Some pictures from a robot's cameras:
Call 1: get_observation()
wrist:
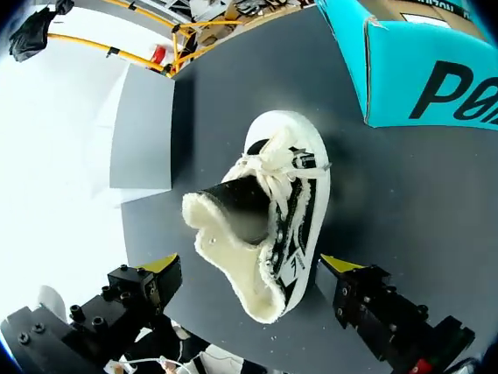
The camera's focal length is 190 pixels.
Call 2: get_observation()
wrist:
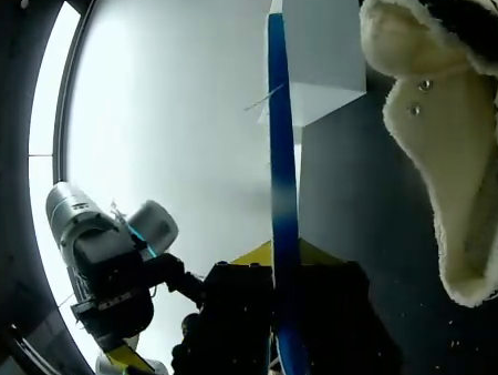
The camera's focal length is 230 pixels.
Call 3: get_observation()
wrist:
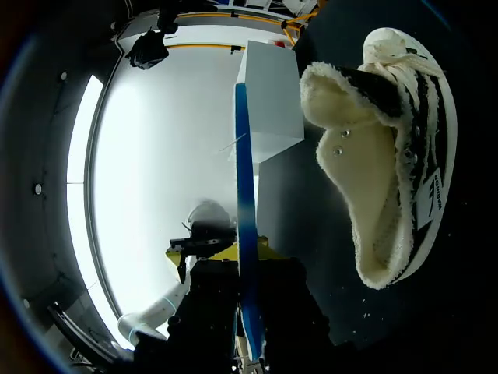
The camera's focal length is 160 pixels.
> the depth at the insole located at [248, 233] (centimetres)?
about 8.1cm
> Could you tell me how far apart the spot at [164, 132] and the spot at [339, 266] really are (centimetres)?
about 156.6cm
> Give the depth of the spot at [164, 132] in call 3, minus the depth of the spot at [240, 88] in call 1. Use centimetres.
104.0cm
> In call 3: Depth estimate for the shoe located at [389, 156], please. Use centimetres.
about 11.3cm
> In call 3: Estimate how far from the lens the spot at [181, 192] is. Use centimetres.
about 135.0cm
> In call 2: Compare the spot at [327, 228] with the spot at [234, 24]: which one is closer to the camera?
the spot at [327, 228]
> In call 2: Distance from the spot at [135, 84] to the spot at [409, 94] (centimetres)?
about 167.1cm
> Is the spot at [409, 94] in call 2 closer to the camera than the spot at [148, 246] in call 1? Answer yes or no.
yes
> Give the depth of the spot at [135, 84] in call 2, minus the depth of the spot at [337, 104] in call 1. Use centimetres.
117.3cm
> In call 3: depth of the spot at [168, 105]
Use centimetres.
about 132.4cm
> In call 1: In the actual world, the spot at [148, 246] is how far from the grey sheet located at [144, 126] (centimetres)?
about 32.0cm
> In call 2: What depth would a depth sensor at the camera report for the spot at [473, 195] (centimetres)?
about 10.5cm
